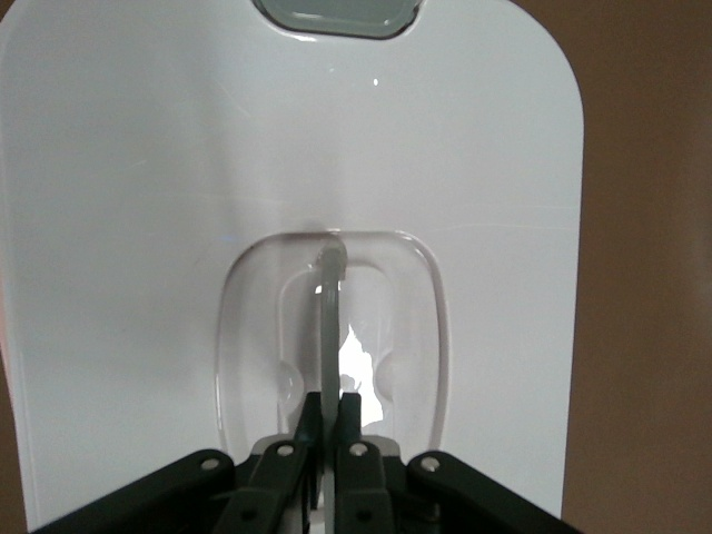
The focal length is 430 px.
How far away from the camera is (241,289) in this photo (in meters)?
0.180

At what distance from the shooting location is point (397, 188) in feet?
0.621

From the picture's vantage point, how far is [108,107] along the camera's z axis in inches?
6.31

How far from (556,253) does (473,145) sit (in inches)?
2.79

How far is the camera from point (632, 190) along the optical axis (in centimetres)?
41.0

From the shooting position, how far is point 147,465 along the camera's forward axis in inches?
7.00

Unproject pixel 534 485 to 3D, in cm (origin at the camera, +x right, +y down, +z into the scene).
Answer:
(9.2, 11.2, 22.4)

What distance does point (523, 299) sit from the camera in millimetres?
213

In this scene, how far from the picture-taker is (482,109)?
190mm

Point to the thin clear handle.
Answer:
[329, 334]

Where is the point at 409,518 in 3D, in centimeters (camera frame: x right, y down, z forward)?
(1.3, 6.3, 10.8)

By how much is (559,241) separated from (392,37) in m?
0.124

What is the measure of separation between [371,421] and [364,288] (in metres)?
0.061

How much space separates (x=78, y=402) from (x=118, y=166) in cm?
9.4

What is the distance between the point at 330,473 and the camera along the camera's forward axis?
0.135 m

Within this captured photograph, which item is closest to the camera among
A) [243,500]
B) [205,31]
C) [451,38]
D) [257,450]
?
[243,500]

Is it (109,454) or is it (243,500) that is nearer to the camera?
(243,500)

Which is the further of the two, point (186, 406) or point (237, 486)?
point (186, 406)
